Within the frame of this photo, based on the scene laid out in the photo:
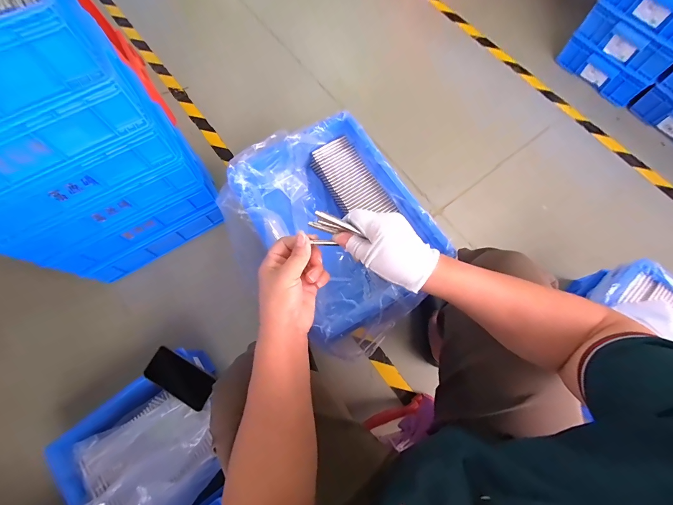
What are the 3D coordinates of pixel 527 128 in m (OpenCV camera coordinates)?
(0.708, -0.459, 1.134)

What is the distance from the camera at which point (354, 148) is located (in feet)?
2.318

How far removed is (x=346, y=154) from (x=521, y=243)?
36.82 inches

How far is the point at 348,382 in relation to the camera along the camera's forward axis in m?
0.807

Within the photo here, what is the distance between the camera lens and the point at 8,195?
537 millimetres

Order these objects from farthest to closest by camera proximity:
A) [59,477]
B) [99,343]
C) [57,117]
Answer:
[99,343], [59,477], [57,117]

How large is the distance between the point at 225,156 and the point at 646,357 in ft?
3.477

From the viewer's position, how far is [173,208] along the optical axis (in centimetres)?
78.4

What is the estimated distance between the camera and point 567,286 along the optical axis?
34.07 inches

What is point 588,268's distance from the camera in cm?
113.3

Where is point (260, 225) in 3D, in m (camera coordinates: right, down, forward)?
(-0.148, -0.053, 0.603)

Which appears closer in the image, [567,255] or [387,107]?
[567,255]

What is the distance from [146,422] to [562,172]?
1.431 m

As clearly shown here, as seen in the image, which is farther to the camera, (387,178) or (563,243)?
(563,243)

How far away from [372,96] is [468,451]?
66.20 inches

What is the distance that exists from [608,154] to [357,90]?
1151mm

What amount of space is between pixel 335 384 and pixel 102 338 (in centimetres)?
59.7

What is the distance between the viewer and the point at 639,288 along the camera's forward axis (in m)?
0.681

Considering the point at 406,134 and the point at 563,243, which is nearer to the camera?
the point at 563,243

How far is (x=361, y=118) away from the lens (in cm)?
172.5

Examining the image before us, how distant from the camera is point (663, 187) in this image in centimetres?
93.8

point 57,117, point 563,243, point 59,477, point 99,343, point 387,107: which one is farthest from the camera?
point 387,107

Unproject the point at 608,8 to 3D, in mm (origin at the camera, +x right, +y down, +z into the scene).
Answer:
(796, -713, 892)
